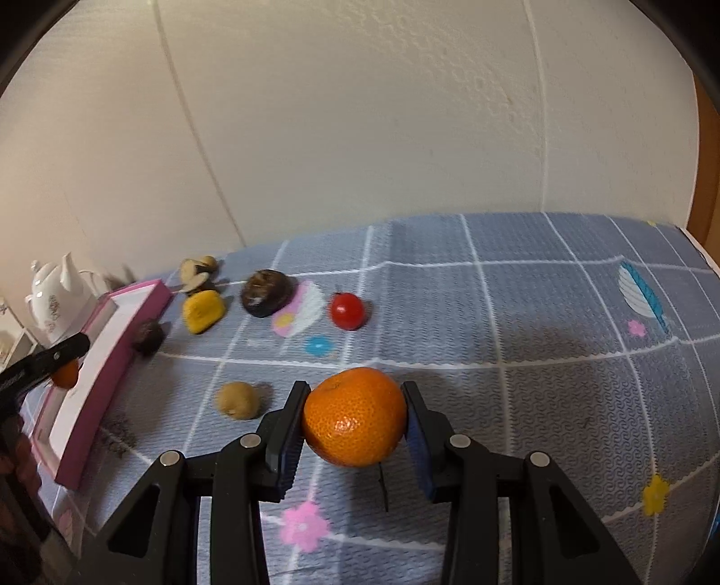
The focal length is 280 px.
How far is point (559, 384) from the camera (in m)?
0.131
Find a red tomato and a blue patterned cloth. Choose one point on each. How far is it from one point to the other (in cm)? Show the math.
Red tomato: at (346, 310), depth ≈ 19.3 cm
Blue patterned cloth: at (540, 360), depth ≈ 14.7 cm
Gap in the image plane ≈ 12.9 cm
Depth gap = 19.3 - 14.7 = 4.6 cm
Straight-line distance = √(gap in the image plane² + depth gap²) = √(12.9² + 4.6²) = 13.7 cm
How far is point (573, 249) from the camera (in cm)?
20.9
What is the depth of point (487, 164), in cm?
24.4
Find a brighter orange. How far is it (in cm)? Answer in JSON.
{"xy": [354, 416], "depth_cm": 8.7}
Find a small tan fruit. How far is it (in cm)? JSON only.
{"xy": [237, 400], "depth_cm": 15.6}
